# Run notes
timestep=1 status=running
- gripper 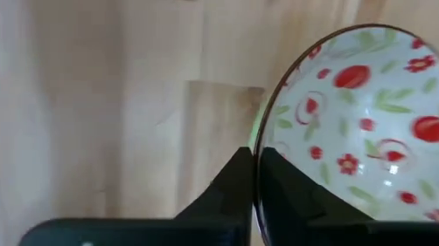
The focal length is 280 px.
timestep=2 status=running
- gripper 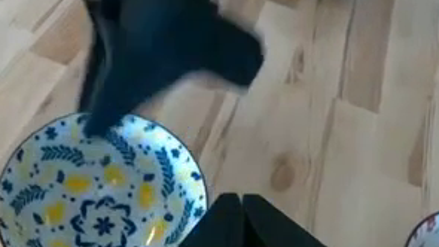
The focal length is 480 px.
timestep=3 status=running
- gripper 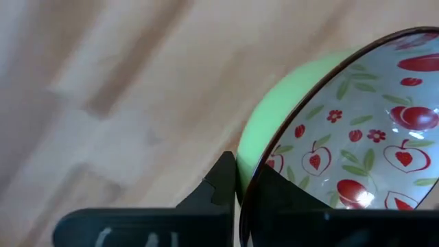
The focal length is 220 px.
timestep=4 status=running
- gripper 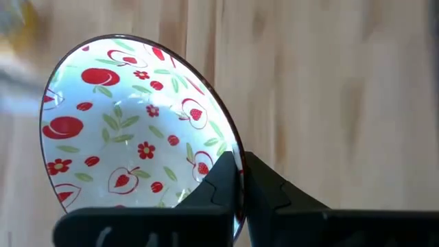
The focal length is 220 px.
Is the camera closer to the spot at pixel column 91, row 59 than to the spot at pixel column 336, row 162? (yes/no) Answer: yes
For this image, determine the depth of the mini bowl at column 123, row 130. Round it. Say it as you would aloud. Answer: fifteen centimetres
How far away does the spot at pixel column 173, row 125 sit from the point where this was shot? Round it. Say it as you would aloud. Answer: fourteen centimetres
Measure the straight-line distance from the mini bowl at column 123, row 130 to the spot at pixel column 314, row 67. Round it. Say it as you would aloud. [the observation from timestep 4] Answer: twenty-seven centimetres
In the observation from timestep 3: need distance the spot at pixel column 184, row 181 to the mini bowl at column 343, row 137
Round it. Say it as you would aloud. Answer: thirteen centimetres
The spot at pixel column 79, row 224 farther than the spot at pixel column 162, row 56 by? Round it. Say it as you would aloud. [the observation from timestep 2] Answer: ten centimetres
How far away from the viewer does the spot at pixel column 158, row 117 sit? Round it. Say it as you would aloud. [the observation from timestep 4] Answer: fourteen centimetres
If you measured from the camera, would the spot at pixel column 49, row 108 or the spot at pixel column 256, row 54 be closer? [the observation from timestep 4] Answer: the spot at pixel column 49, row 108
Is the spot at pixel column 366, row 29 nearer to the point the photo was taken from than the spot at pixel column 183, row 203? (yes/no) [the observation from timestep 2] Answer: no
